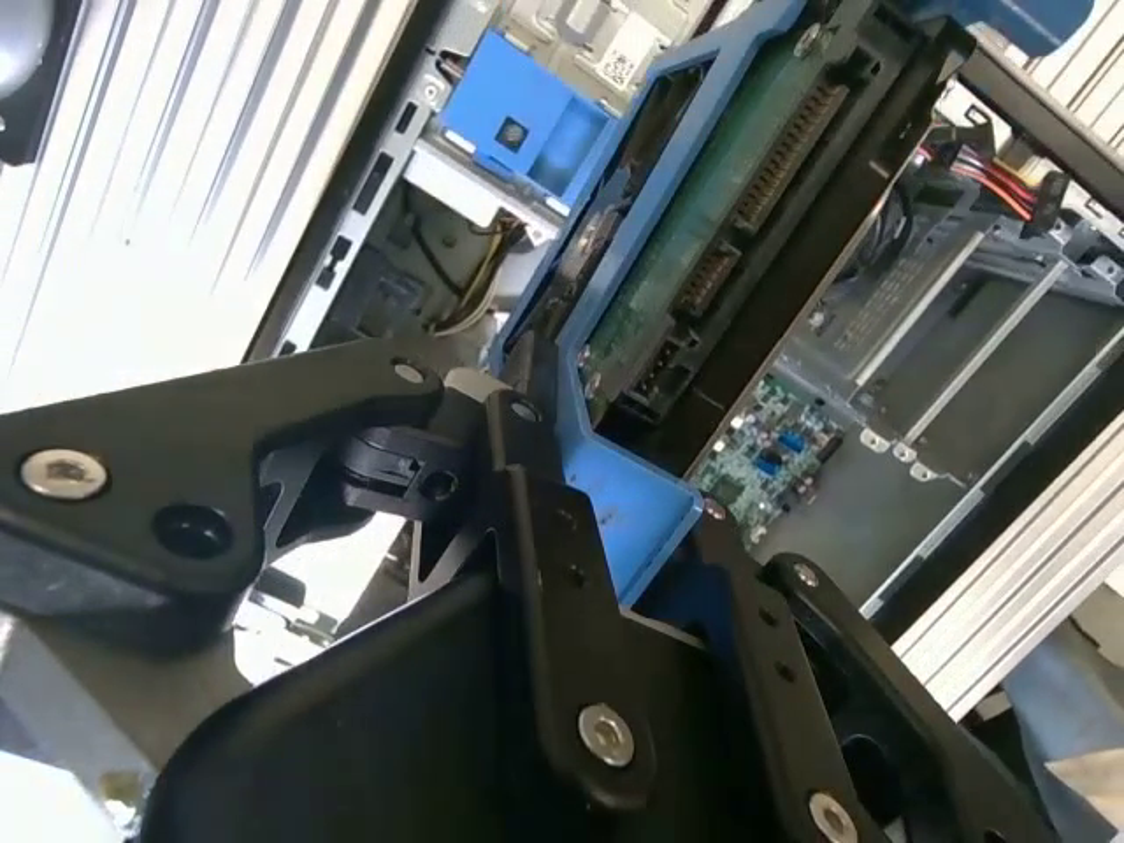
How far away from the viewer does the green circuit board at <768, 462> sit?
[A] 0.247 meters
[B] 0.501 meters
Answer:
B
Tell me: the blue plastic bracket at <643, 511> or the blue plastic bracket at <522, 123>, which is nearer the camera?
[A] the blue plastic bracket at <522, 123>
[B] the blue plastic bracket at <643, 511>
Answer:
B
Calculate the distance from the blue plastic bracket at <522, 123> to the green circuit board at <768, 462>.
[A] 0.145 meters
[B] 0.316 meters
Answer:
B
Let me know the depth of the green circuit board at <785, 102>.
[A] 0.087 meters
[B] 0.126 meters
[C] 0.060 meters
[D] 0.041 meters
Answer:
B
